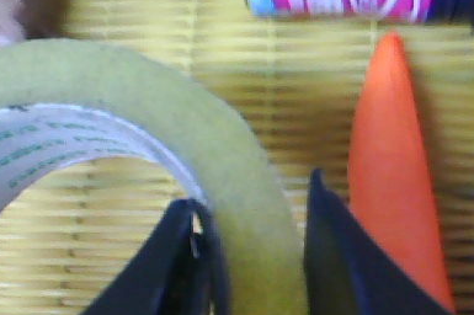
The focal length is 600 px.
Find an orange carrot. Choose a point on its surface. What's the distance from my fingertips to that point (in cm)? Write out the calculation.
Where the fingertips would meet: pixel (258, 243), depth ≈ 11.7 cm
Orange carrot: pixel (390, 192), depth ≈ 18.5 cm
Ahead = object depth − fingertip depth = 18.5 − 11.7 = 6.8 cm
Right of the fingertips ≈ 4.2 cm
Down from the fingertips ≈ 0.3 cm
Total distance = √(ahead² + right² + down²) = √(6.8² + 4.2² + 0.3²) = 8.0 cm
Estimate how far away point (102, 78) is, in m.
0.113
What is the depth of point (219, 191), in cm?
10.6
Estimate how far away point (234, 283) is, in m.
0.100
